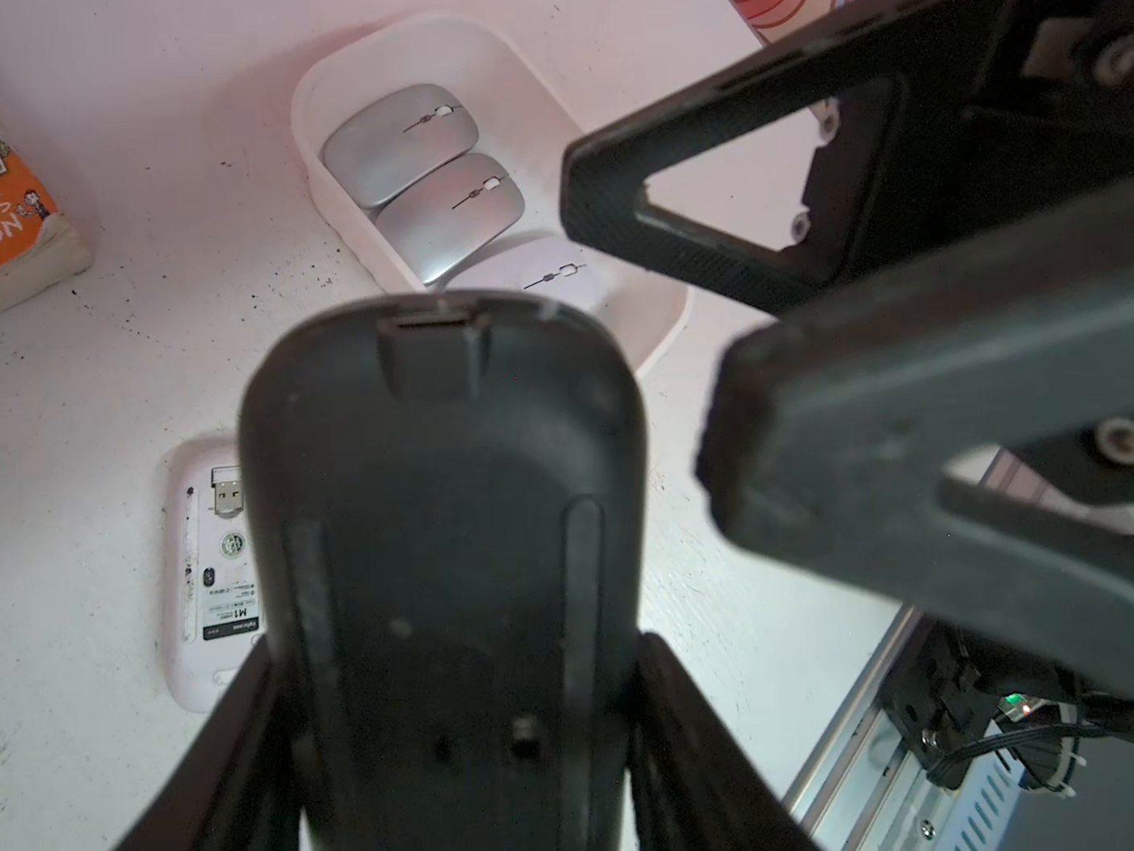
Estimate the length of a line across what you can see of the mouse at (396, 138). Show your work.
Real size ≈ 6.2 cm
Edge pixels: (373, 102), (421, 177)
Size in the image = √((421 - 373)² + (177 - 102)²) = 89 px
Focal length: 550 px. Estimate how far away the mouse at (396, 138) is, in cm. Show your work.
Depth = focal length · real size / size in the image = 550 · 6.2 / 89 = 38.3 cm
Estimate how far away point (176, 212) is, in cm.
32.3
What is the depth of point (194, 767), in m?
0.061
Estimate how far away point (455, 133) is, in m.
0.402
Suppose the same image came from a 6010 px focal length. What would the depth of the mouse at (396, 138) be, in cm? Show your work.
Depth = focal length · real size / size in the image = 6010 · 6.2 / 89 = 418.7 cm
